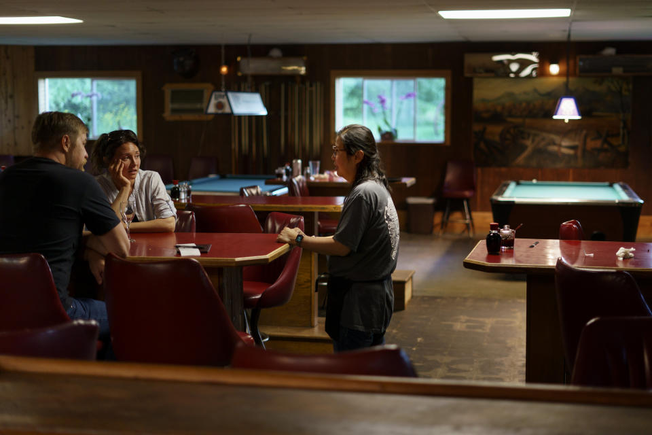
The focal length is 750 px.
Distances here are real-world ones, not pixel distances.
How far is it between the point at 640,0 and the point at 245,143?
6.14m

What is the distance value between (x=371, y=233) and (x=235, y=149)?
8.30m

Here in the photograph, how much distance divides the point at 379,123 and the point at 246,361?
954cm

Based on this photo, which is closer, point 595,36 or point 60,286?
point 60,286

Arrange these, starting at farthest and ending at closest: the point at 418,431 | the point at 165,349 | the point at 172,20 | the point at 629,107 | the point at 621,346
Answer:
the point at 629,107
the point at 172,20
the point at 165,349
the point at 621,346
the point at 418,431

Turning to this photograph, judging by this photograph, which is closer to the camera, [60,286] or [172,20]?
[60,286]

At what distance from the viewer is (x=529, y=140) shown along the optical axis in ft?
33.1

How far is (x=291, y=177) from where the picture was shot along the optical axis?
823 cm

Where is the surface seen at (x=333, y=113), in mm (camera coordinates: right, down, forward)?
(111, -1487, 10750)

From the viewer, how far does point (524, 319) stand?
5.52 metres

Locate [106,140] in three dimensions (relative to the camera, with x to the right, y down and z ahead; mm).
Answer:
(-1176, -413, 4035)

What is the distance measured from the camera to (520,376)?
4.20 metres

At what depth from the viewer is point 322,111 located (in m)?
10.8

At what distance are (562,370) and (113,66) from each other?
9.37 m

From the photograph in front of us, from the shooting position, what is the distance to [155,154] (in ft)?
37.0

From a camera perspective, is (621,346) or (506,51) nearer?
(621,346)

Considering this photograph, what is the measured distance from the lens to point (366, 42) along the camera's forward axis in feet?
34.1

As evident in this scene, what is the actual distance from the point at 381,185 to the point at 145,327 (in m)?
1.07

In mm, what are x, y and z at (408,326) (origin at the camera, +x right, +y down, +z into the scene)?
(581, 767, 5305)

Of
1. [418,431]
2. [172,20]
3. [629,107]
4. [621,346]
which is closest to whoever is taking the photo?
[418,431]

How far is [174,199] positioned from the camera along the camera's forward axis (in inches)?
231

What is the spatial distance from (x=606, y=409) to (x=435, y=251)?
23.9 feet

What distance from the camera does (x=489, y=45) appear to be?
10125 mm
